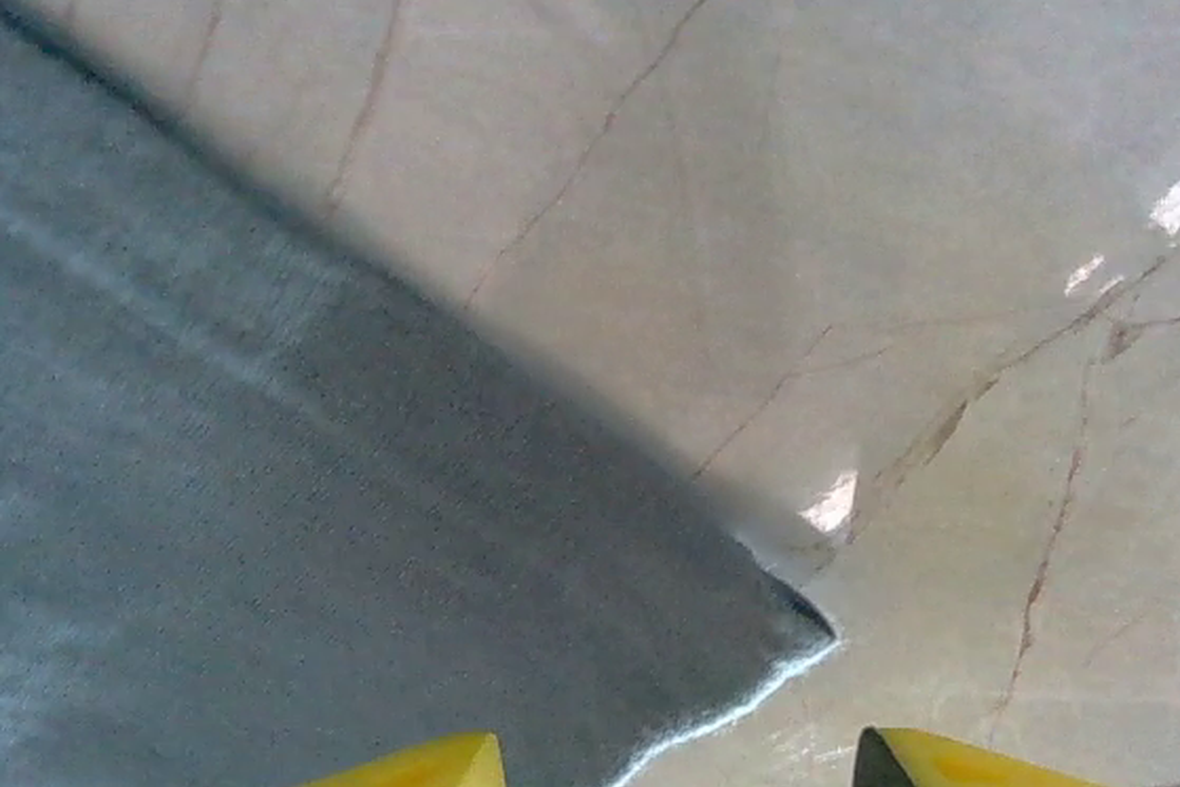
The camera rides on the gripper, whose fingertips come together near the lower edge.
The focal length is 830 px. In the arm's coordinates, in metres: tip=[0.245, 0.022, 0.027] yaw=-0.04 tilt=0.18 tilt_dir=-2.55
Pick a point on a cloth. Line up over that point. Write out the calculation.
Cloth: pixel (256, 545)
Spot straight below the gripper: (698, 649)
Offset right in the image ≈ -0.060 m
Offset up in the image ≈ 0.012 m
Image right, in the arm's axes = (cos(yaw), sin(yaw)) = (cos(-0.04), sin(-0.04)) = (0.999, -0.040)
Image up, in the arm's axes = (-sin(yaw), cos(yaw)) = (0.040, 0.999)
Move = offset right × image right + offset up × image up = -0.060 × (0.999, -0.040) + 0.012 × (0.040, 0.999) = (-0.059, 0.014) m
New position = tip + move = (0.245, 0.022) + (-0.059, 0.014) = (0.186, 0.036) m
Length of the move = √((-0.059)² + 0.014²) = 0.061 m
Lined up before the move (within 0.02 m)? 0.061 ≥ 0.02, so no
